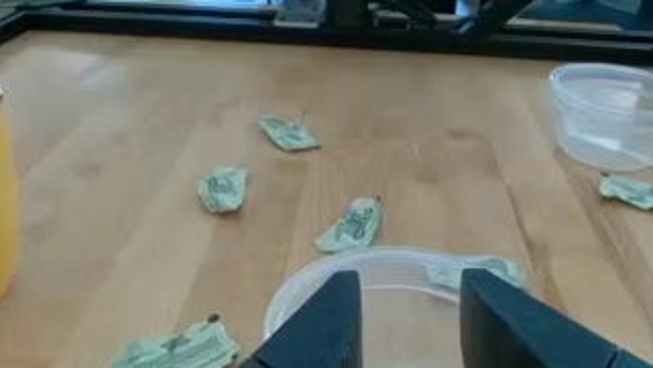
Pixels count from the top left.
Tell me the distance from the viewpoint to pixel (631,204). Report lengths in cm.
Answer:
approx. 43.9 cm
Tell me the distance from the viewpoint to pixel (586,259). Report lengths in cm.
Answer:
approx. 38.2 cm
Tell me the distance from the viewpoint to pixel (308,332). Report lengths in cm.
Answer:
approx. 8.1 cm
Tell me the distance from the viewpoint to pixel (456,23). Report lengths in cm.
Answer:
approx. 72.7 cm
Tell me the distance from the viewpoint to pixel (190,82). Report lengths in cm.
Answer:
approx. 61.8 cm
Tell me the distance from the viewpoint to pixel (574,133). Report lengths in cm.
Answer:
approx. 49.1 cm
